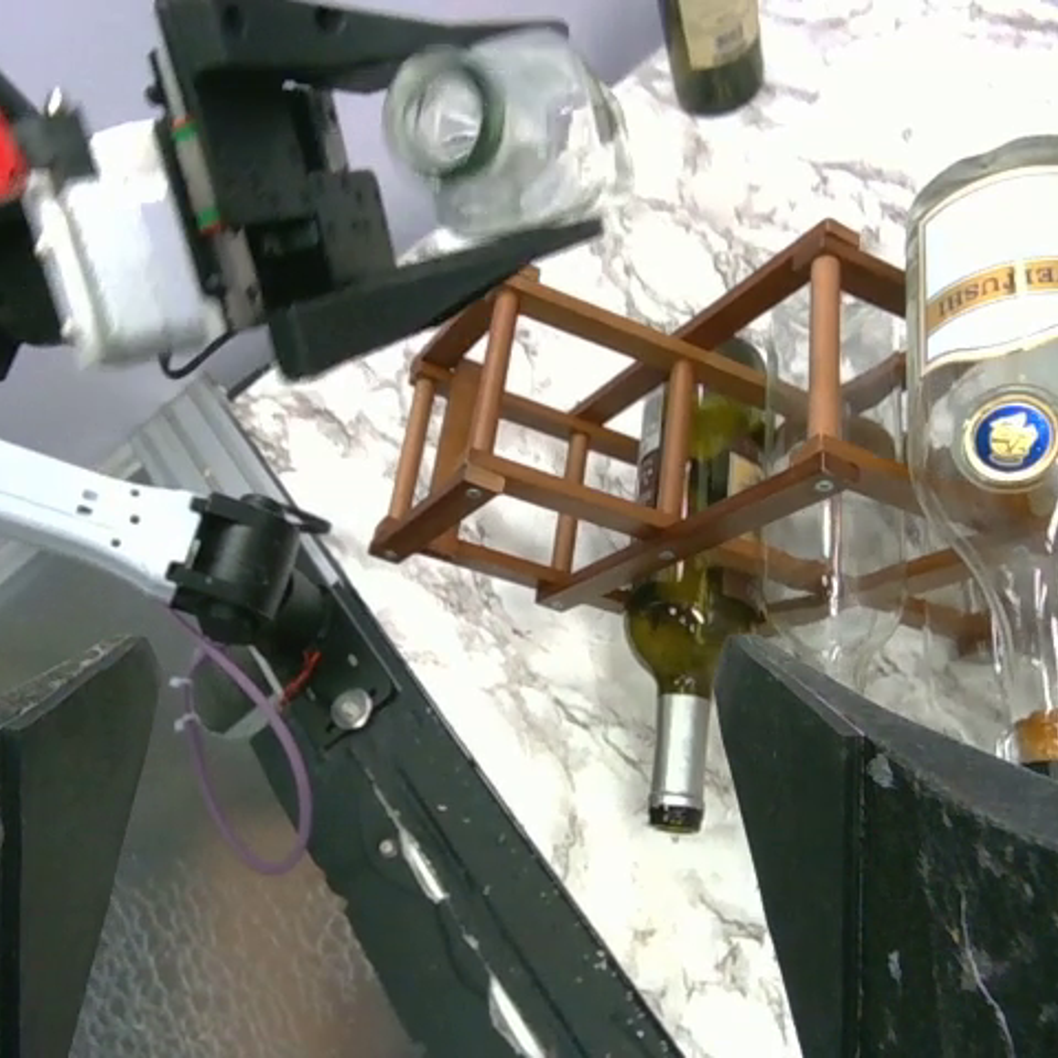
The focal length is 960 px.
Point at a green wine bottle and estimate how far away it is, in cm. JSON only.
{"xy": [697, 54], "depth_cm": 75.3}
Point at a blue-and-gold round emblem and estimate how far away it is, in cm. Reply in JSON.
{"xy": [1015, 446], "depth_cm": 32.6}
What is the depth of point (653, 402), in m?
0.57
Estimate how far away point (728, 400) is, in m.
0.56
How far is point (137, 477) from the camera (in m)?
0.86
